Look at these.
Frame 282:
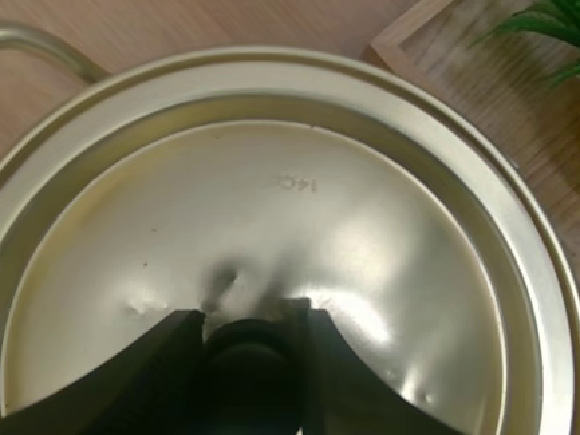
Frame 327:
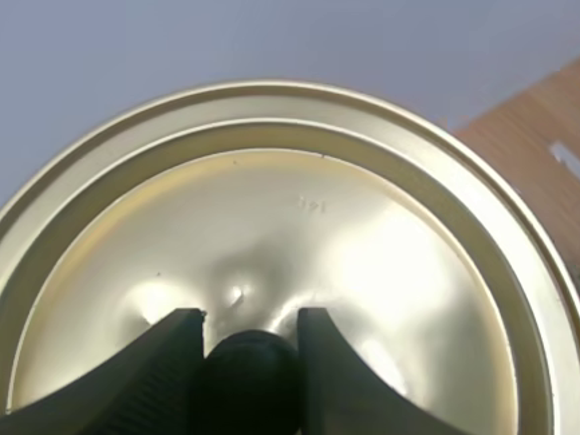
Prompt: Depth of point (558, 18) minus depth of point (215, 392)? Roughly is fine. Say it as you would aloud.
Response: Ten inches.

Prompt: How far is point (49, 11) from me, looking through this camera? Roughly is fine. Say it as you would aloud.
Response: Eight inches.

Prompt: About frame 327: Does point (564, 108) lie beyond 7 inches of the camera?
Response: Yes.

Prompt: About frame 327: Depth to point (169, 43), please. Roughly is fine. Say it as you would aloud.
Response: Ten inches.

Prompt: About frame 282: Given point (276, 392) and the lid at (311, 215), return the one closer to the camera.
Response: Point (276, 392).

